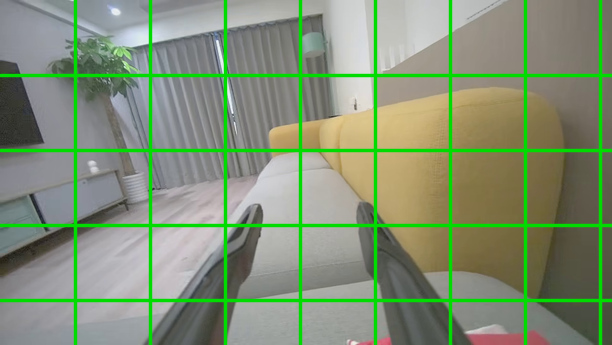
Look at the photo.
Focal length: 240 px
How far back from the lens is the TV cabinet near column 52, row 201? 183 cm
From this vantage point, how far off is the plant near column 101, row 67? 250 cm
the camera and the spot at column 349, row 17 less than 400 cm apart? Yes
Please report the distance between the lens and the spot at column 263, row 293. 54 cm
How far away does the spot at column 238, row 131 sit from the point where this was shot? 354 cm
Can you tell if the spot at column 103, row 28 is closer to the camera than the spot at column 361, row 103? No
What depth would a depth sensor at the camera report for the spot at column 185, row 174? 367 cm
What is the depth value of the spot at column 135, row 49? 319 cm
